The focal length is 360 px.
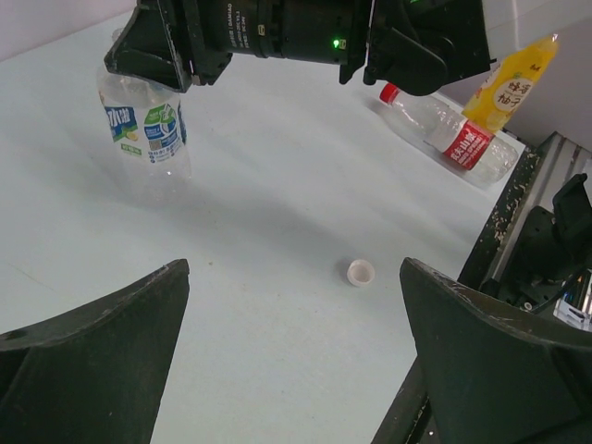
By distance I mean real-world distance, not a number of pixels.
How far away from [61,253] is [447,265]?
1.524 ft

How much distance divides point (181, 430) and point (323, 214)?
0.950ft

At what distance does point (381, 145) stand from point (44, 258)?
0.473 m

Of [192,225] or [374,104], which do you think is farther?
[374,104]

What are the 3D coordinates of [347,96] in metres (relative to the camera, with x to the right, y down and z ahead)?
(0.082, -0.220, 0.618)

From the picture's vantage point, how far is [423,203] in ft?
1.712

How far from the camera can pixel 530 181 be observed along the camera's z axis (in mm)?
597

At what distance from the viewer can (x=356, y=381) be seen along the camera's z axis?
0.378 metres

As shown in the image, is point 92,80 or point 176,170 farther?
point 92,80

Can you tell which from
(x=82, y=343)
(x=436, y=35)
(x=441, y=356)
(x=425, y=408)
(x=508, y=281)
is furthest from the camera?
(x=508, y=281)

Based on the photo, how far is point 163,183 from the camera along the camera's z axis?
395 millimetres

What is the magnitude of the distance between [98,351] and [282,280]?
0.344 meters

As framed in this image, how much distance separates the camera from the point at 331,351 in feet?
1.279

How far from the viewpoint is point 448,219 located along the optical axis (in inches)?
20.27

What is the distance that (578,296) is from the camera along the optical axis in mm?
480

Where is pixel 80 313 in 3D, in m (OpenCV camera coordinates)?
(-0.055, 0.022, 0.091)

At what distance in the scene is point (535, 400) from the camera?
0.217ft

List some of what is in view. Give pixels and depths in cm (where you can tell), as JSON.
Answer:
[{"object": "red cap", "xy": [389, 92]}, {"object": "orange-yellow bottle", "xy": [511, 82], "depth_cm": 50.5}, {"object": "white cap", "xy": [361, 272], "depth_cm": 44.1}, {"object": "red-label bottle", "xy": [453, 134], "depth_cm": 54.1}]
